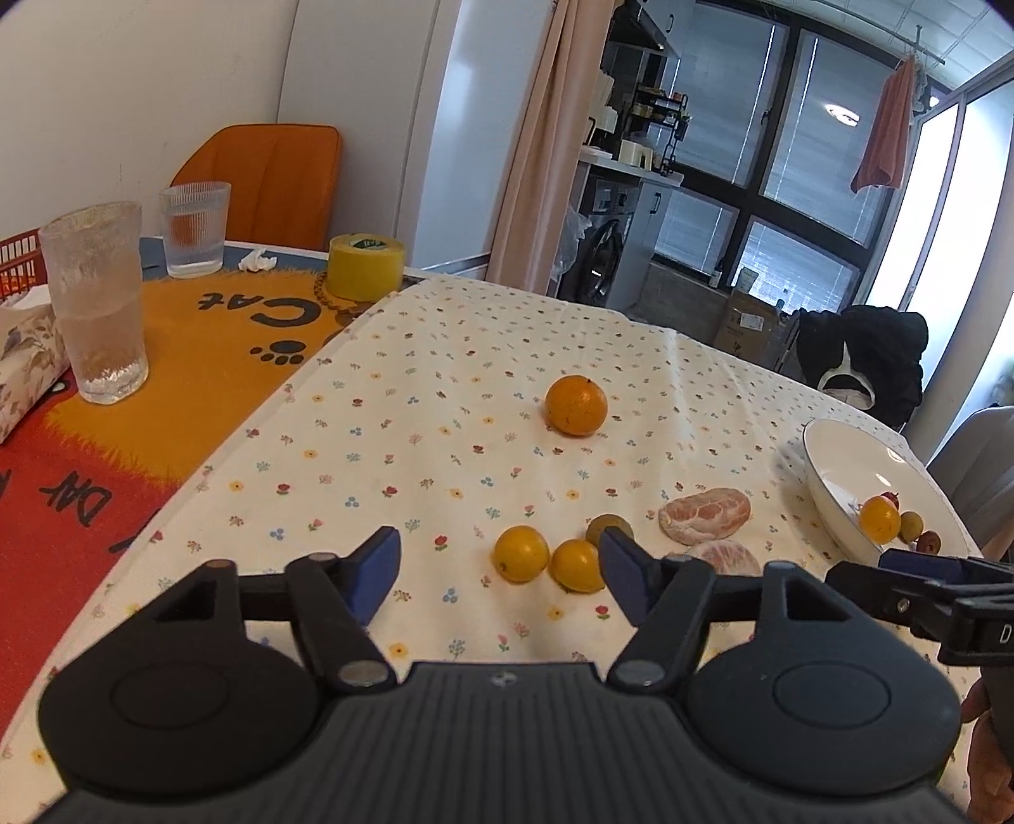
What gripper opening do I need for the orange @ (575, 402) (centimetres)?
4.2 cm.

Work out how far the orange @ (575, 402) is from the white plate @ (850, 468). I need it in centimetres.
28.3 cm.

Give the depth of the white plate relative to the camera. I need it in centimetres.
34.9 cm.

